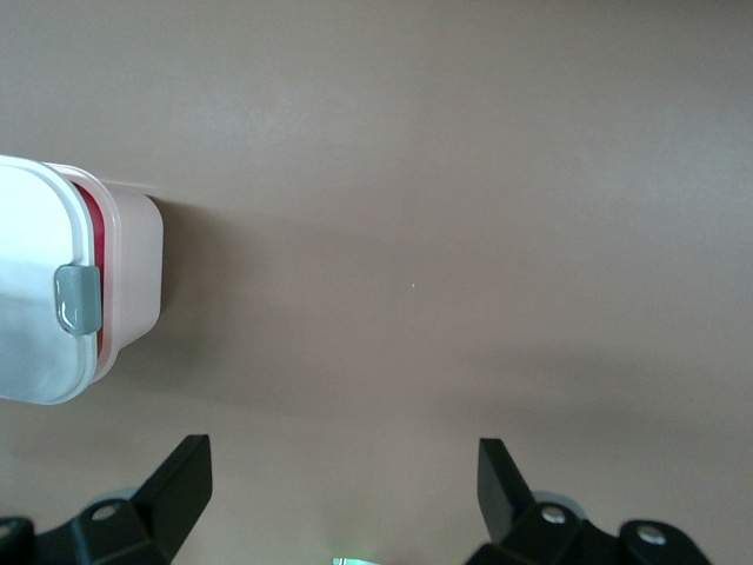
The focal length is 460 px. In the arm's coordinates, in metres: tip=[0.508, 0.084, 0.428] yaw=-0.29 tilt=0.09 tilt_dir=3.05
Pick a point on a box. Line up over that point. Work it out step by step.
Box: at (124, 284)
Spot straight below the gripper: (398, 285)
Offset right in the image ≈ -0.288 m
Offset up in the image ≈ 0.021 m
Image right, in the arm's axes = (cos(yaw), sin(yaw)) = (cos(-0.29), sin(-0.29)) = (0.958, -0.286)
Image up, in the arm's axes = (-sin(yaw), cos(yaw)) = (0.286, 0.958)
Move = offset right · image right + offset up · image up = -0.288 · (0.958, -0.286) + 0.021 · (0.286, 0.958) = (-0.270, 0.102) m
New position = tip + move = (0.508, 0.084) + (-0.270, 0.102) = (0.238, 0.186) m
Distance to move = √((-0.270)² + 0.102²) = 0.289 m
Lined up before the move (within 0.02 m)? 0.289 ≥ 0.02, so no
